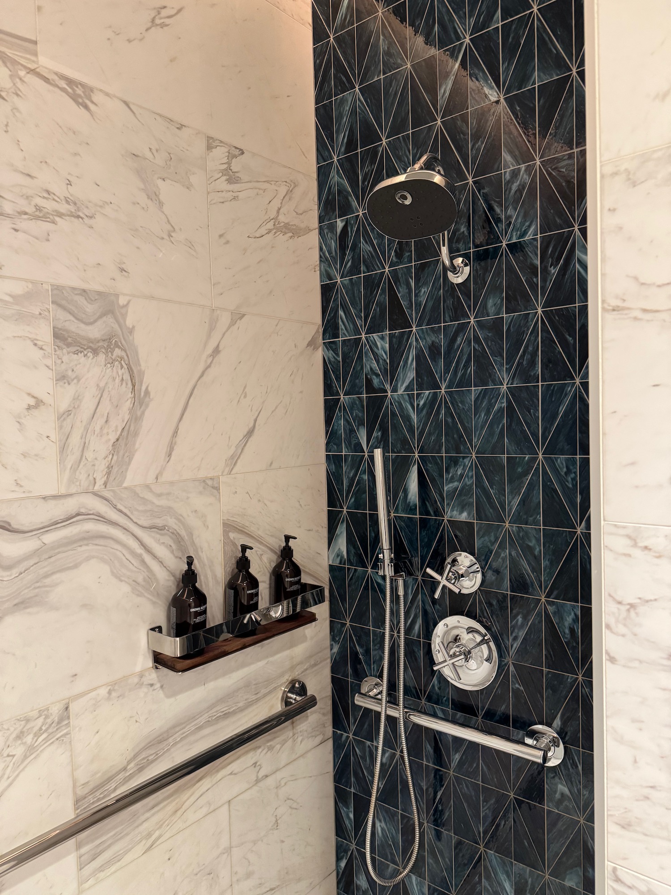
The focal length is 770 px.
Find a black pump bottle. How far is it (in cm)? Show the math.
Pixel: (188, 607)
Endpoints: (188, 654), (190, 556)
Span in the image = √((190 - 188)² + (654 - 556)²) = 98 px
True span ≈ 18.3 cm
Depth = focal length × true span / span in the image = 770 × 18.3 / 98 = 143.8 cm
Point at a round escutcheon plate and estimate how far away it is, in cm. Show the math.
Pixel: (464, 652)
Endpoints: (443, 618), (485, 685)
Span in the image = √((485 - 443)² + (685 - 618)²) = 79 px
True span ≈ 16.1 cm
Depth = focal length × true span / span in the image = 770 × 16.1 / 79 = 156.9 cm
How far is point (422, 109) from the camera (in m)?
1.63
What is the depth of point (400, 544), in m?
1.71
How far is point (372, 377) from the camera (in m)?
1.75
